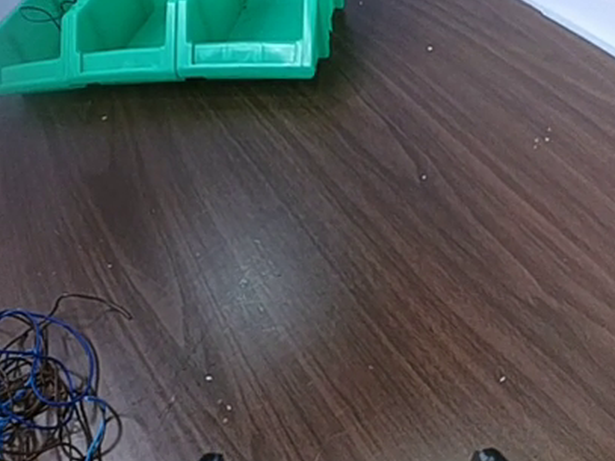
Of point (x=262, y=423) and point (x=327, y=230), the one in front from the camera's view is point (x=262, y=423).
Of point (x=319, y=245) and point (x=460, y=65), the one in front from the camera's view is point (x=319, y=245).
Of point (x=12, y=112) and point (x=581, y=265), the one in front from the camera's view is point (x=581, y=265).
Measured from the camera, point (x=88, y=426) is 273 millimeters away.
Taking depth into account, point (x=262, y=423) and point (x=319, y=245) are 117 millimeters apart.
